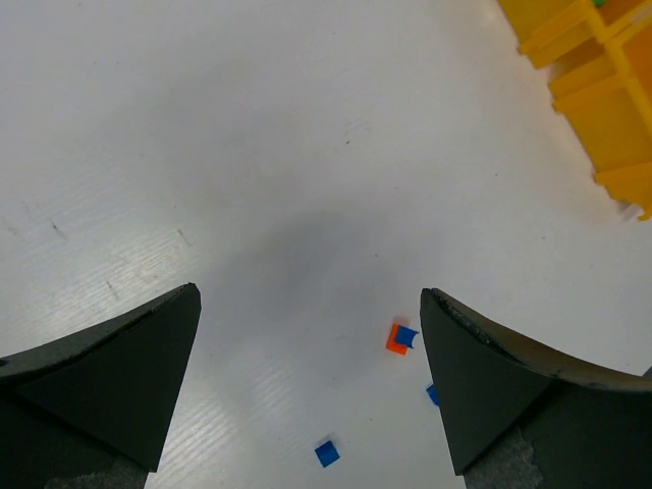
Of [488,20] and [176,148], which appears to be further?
[488,20]

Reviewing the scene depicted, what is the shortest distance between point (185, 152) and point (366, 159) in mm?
152

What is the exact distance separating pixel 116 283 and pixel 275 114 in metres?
0.183

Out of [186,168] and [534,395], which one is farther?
[186,168]

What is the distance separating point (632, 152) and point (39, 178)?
51.0cm

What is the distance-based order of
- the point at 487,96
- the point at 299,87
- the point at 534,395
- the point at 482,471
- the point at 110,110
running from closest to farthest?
the point at 534,395 < the point at 482,471 < the point at 110,110 < the point at 299,87 < the point at 487,96

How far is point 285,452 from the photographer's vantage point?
0.323m

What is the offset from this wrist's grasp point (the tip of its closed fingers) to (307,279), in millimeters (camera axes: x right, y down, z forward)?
(-9, 10, 185)

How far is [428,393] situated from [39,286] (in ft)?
1.065

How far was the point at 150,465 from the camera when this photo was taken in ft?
0.361

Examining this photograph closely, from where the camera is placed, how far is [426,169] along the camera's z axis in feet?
1.214

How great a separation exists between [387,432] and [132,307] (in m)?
0.237

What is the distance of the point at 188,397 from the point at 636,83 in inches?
17.96

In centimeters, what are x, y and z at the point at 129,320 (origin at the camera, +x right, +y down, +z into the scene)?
(-5.2, 1.9, 10.5)

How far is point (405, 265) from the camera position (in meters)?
0.360

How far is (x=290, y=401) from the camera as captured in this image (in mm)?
326

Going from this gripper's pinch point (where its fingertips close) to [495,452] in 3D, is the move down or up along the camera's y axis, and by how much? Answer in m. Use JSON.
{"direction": "down", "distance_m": 0.027}

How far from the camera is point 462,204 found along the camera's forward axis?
37.8 cm

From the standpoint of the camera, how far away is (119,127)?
30.1 cm

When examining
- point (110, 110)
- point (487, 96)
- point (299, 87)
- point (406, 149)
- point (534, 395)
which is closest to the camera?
point (534, 395)

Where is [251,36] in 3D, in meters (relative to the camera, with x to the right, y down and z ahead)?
(-0.061, -0.176, 0.331)

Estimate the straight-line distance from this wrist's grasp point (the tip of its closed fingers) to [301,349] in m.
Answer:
0.194

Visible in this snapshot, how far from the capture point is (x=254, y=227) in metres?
0.325

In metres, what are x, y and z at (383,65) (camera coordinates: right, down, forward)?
(0.054, -0.166, 0.363)

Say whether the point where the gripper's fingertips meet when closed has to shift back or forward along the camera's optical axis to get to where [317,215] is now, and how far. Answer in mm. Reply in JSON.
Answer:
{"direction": "forward", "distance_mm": 190}

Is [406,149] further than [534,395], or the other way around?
[406,149]

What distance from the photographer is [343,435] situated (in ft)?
1.106
